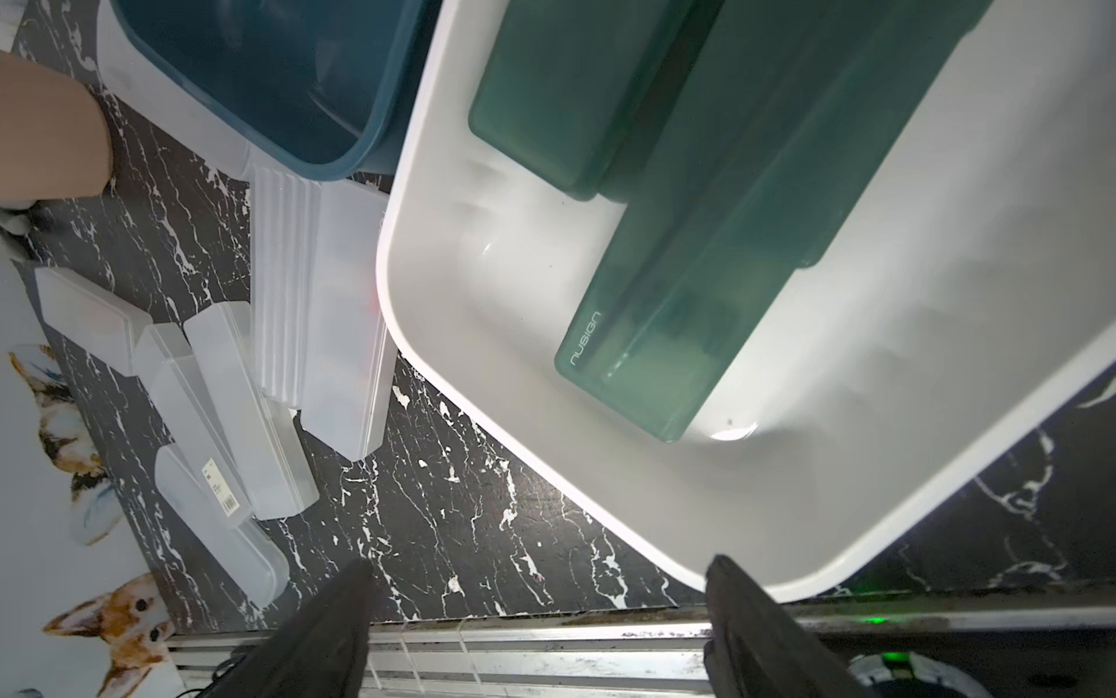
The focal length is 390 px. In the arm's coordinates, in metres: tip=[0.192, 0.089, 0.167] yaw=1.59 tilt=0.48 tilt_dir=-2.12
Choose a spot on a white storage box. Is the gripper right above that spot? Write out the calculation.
White storage box: at (916, 347)
Spot straight below the gripper: (627, 428)
Gap right in the image ~ 0.116 m
Gap up in the image ~ 0.037 m
Image right, in the arm's axes = (cos(yaw), sin(yaw)) = (cos(1.59), sin(1.59)) = (-0.019, 1.000)
Image up, in the arm's axes = (-sin(yaw), cos(yaw)) = (-1.000, -0.019)
Move = gap right * image right + gap up * image up = 0.116 * (-0.019, 1.000) + 0.037 * (-1.000, -0.019) = (-0.039, 0.115) m
Target = tip + move = (0.192, 0.089) + (-0.039, 0.115) = (0.153, 0.204) m
Length of the move = sqrt((-0.039)**2 + 0.115**2) = 0.121 m
Lined up (within 0.02 m)? 0.121 >= 0.02, so no
